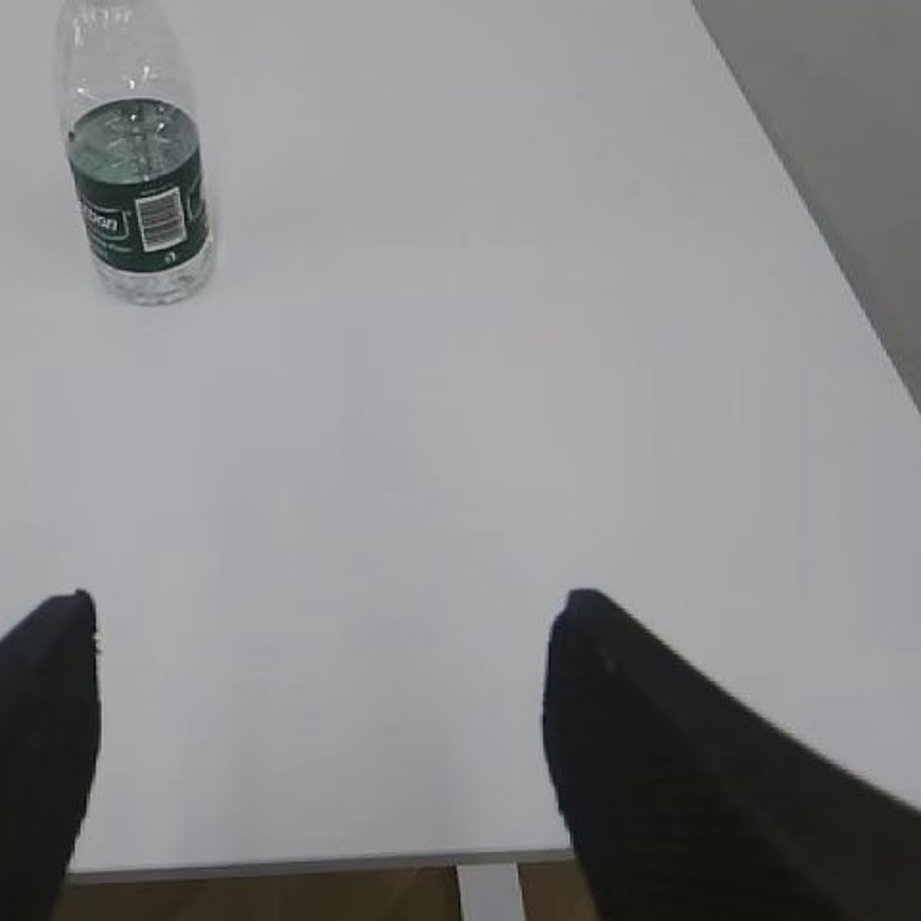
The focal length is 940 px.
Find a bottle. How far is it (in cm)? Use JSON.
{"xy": [121, 77], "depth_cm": 37.8}
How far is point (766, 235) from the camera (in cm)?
50.3
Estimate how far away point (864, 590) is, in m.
0.373
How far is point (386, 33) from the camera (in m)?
0.626
